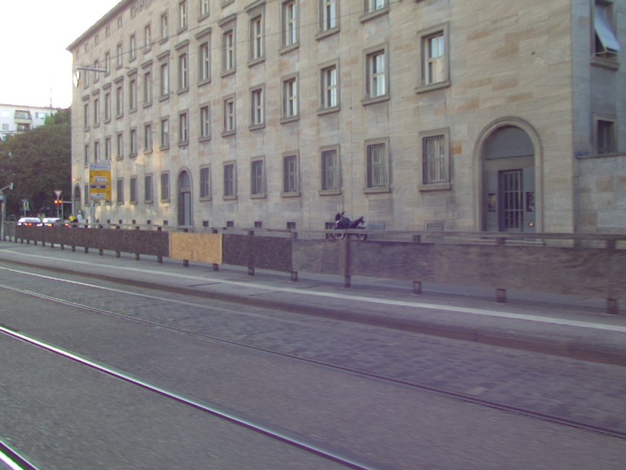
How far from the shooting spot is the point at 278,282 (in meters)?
12.2

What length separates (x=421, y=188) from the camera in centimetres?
2625

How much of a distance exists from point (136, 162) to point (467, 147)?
34287 millimetres

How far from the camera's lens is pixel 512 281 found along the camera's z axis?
29.8ft

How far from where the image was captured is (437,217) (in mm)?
25723

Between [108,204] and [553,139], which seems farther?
[108,204]

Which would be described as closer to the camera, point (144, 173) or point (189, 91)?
point (189, 91)

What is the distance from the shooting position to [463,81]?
24465 mm

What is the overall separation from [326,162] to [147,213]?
2327cm

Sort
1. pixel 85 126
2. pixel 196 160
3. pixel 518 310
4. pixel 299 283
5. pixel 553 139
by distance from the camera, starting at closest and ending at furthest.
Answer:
1. pixel 518 310
2. pixel 299 283
3. pixel 553 139
4. pixel 196 160
5. pixel 85 126

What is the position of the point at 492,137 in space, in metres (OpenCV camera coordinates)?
(6.75, -3.61, 23.78)

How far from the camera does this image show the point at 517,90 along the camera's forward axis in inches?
893

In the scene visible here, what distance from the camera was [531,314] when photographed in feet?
27.3

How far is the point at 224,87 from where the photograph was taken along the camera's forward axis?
39.1 metres

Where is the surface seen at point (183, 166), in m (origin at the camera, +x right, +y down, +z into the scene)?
(-9.68, -4.98, 44.06)

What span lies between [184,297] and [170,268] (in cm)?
545

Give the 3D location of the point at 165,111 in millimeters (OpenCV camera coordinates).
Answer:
(-11678, -9429, 46366)

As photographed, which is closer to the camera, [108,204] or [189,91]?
[189,91]

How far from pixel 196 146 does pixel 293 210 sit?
12.3 metres

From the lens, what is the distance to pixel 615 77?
75.4 ft

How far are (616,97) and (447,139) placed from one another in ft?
19.5

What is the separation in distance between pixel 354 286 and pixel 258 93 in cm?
2538

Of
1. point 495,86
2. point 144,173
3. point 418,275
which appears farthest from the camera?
point 144,173
